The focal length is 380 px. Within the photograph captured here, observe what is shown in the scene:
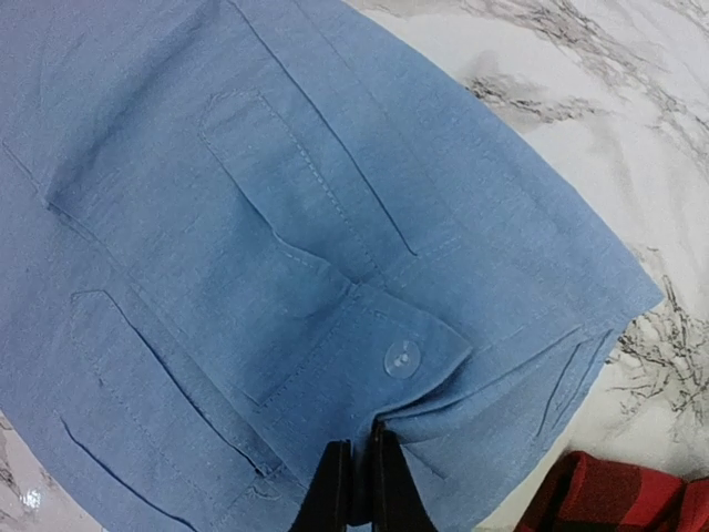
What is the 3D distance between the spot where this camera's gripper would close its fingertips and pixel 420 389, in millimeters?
34

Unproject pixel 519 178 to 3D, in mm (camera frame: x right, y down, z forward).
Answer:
(68, -33, 137)

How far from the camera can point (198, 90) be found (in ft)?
0.456

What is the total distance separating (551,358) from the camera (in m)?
0.128

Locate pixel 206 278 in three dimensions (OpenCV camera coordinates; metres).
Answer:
(-0.050, 0.006, 0.132)

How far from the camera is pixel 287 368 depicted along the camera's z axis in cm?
12.9

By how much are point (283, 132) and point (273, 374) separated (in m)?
0.089

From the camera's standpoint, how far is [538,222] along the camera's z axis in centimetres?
13.5

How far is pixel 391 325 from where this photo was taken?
12.5 cm

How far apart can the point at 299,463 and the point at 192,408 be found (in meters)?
0.046

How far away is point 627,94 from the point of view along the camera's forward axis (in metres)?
0.148

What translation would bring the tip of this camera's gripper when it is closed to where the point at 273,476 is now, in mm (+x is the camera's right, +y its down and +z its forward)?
(-28, 28, 32)

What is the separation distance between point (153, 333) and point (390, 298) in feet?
0.297

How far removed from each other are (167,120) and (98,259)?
0.211 feet

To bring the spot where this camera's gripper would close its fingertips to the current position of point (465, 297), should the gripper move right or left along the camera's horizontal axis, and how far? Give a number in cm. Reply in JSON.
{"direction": "right", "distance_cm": 4.1}

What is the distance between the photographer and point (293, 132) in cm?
13.7

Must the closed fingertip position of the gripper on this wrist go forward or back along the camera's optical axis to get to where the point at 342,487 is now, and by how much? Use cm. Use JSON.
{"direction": "back", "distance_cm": 2.2}

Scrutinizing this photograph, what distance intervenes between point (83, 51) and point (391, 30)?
0.153 m

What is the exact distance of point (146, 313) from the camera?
13.3cm

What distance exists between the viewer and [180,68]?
13.9 cm

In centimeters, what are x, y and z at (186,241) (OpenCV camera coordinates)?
(-5.9, -0.8, 13.4)

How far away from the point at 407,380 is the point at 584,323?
7.9 cm
